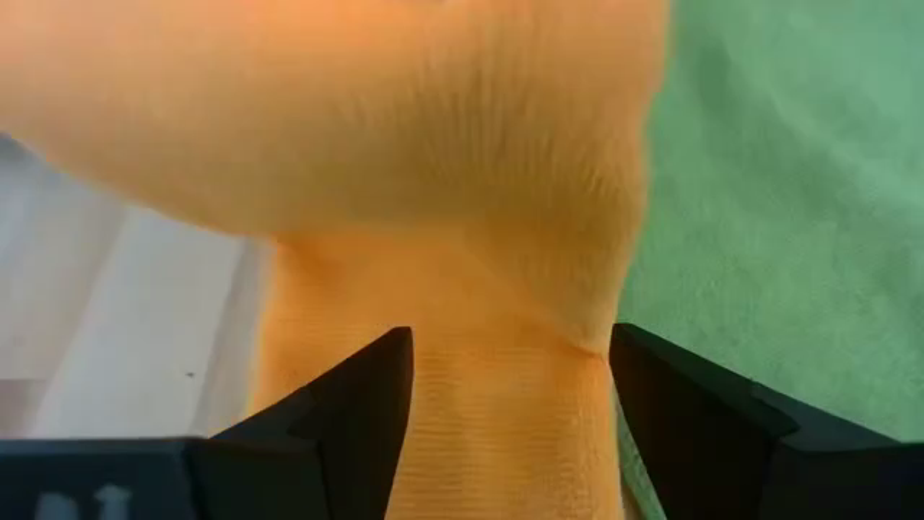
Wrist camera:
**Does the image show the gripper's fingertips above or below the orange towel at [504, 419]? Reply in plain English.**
The gripper's fingertips appear above the orange towel at [504, 419] in the image.

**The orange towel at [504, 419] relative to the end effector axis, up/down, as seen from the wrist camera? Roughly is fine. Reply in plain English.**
3cm down relative to the gripper axis.

